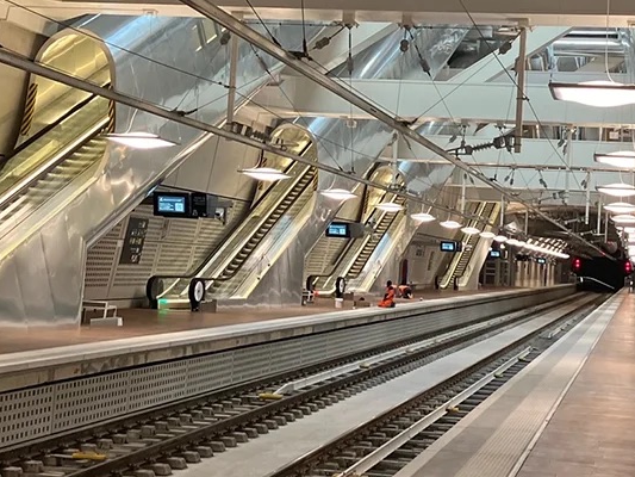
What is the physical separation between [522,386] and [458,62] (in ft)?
61.7

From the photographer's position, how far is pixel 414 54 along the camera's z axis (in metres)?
26.4

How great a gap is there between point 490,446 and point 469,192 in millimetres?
32581

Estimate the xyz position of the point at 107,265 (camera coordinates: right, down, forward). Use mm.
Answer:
(-3661, 471, 20248)

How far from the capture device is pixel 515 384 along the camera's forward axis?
15181 millimetres

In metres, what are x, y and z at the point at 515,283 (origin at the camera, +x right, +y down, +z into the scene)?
(12.74, 2.88, 72.07)

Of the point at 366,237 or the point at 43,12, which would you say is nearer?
the point at 43,12

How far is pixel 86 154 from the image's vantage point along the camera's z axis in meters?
17.6

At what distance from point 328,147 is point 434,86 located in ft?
16.6

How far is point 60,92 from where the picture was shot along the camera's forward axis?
17.6 m

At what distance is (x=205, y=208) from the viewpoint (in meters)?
20.3

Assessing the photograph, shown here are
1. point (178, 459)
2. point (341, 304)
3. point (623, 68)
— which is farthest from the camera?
point (623, 68)

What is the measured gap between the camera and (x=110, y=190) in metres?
16.9

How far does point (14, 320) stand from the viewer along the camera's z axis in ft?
50.7

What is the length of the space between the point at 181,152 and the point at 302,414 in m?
5.88

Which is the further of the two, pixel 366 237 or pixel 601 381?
pixel 366 237

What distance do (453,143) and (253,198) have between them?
8.01m

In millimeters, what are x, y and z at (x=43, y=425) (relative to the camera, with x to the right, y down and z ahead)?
(-2699, 1847, 11466)

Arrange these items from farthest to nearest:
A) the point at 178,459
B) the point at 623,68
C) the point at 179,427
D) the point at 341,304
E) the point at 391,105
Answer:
the point at 623,68
the point at 341,304
the point at 391,105
the point at 179,427
the point at 178,459

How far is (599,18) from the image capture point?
12.6m

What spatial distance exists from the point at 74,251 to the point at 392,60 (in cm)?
1148

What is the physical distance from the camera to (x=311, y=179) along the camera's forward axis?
88.7 ft

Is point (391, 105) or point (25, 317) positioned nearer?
point (25, 317)
